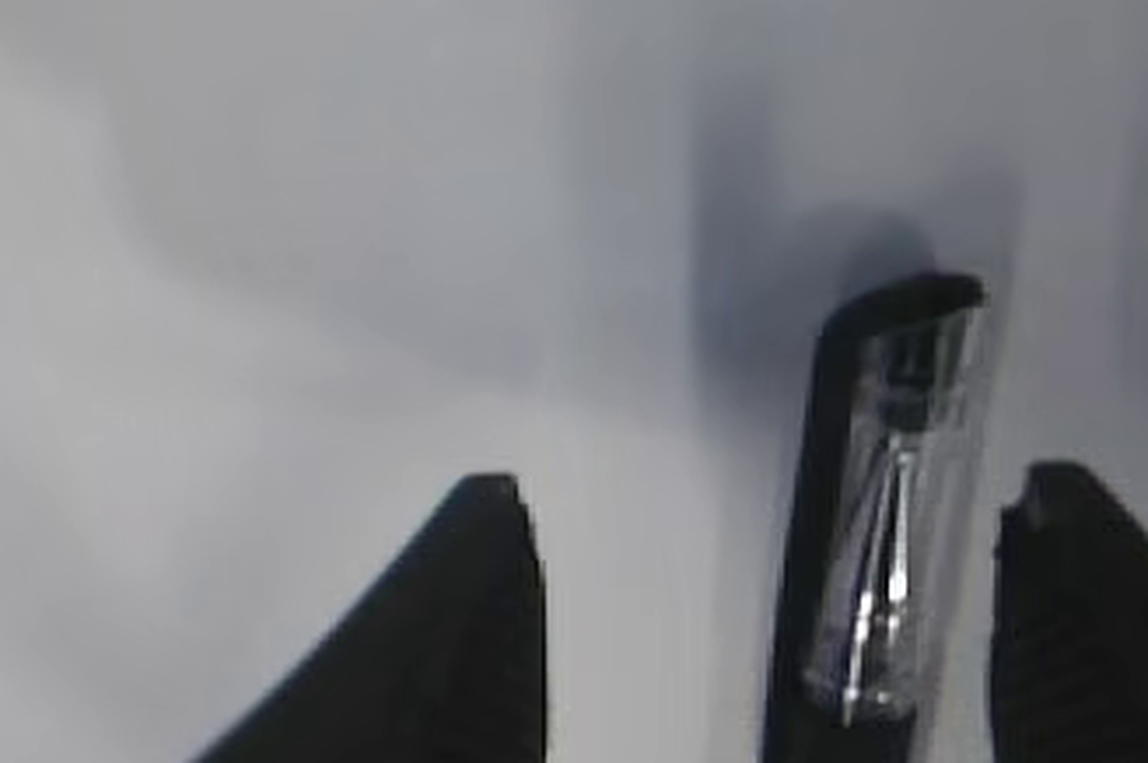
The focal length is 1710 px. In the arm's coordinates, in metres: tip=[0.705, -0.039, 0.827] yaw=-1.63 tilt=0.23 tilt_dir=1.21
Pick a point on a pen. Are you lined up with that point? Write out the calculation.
Pen: at (880, 540)
Going straight down, the gripper lands at: (811, 374)
Gap right in the picture ≈ 0.007 m
Gap up in the picture ≈ -0.013 m
Picture right, in the arm's axes = (cos(yaw), sin(yaw)) = (cos(-1.63), sin(-1.63)) = (-0.059, -0.998)
Picture up, in the arm's axes = (-sin(yaw), cos(yaw)) = (0.998, -0.059)
Move = gap right × picture right + gap up × picture up = 0.007 × (-0.059, -0.998) + (-0.013) × (0.998, -0.059) = (-0.013, -0.006) m
New position = tip + move = (0.705, -0.039) + (-0.013, -0.006) = (0.692, -0.045) m
Length of the move = √((-0.013)² + (-0.006)²) = 0.014 m
Lined up (within 0.02 m)? 0.014 < 0.02, so yes
